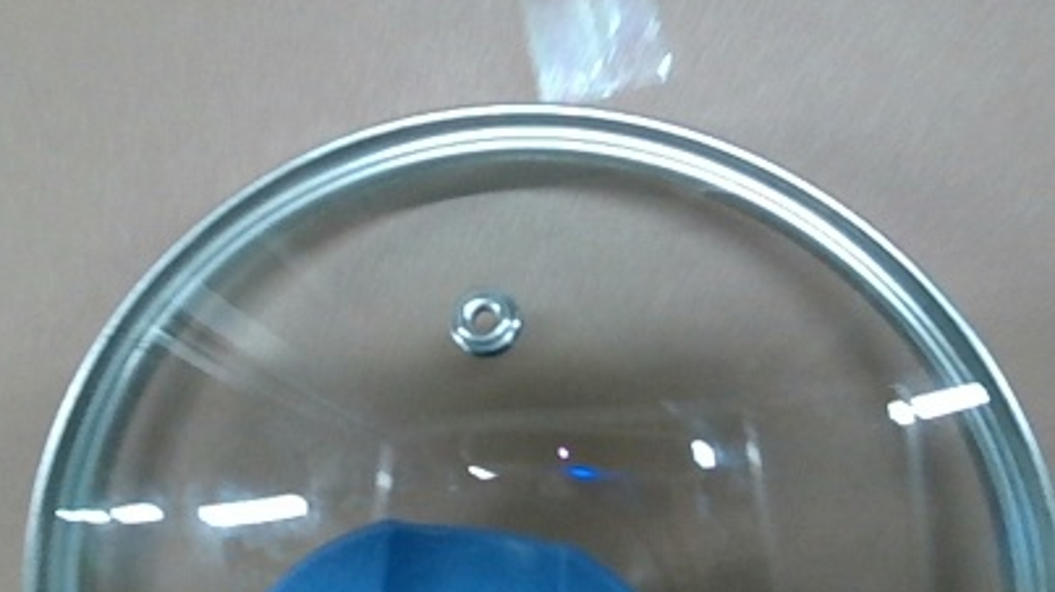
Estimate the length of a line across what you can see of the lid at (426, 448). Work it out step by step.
Physical size: about 17.2 cm
Endpoints: (59, 418), (1053, 501)
Size in pixels = sqrt((1053 - 59)^2 + (501 - 418)^2) = 997 px
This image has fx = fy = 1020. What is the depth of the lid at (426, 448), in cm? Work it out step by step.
Depth = focal length * physical size / size in pixels = 1020 * 17.2 / 997 = 17.6 cm
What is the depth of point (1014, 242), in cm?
17.7
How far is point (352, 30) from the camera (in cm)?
18.3
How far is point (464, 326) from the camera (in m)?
0.18
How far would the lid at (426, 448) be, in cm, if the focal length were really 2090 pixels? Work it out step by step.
Depth = focal length * physical size / size in pixels = 2090 * 17.2 / 997 = 36.1 cm
